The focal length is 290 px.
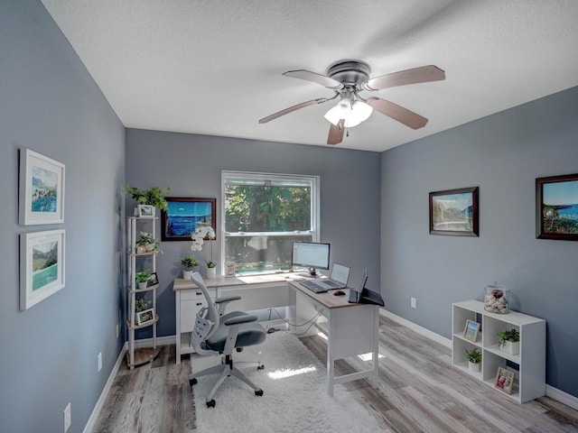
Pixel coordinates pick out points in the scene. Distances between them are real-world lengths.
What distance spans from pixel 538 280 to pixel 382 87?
217 centimetres

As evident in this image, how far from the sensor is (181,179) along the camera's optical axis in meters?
3.52

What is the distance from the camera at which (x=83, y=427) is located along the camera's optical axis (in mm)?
1885

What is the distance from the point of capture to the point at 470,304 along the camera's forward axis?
2.92 metres

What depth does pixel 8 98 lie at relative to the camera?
3.63ft

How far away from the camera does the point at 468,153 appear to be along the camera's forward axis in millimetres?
3168

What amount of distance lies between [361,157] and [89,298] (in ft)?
12.2

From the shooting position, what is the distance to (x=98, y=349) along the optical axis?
7.35 ft

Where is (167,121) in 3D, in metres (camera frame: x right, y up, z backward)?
(-1.28, 1.00, -3.09)

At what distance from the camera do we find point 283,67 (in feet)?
6.52

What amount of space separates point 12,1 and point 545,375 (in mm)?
4076

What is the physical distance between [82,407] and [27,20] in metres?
2.15

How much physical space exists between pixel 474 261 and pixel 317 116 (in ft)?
7.29

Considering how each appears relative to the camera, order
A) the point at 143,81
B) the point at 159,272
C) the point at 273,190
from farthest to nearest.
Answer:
the point at 273,190
the point at 159,272
the point at 143,81

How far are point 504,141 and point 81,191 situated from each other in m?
3.56

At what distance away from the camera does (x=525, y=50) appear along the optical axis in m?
1.79

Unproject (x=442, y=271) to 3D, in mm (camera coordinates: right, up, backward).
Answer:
(1811, -653, -3465)

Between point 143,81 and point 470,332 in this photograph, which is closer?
point 143,81

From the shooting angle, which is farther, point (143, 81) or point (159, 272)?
point (159, 272)

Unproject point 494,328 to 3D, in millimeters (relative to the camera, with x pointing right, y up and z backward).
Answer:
(1873, -1025, -2686)

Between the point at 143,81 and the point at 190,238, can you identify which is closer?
the point at 143,81

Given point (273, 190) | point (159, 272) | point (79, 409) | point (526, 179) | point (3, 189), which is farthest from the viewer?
point (273, 190)

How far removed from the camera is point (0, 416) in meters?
1.03
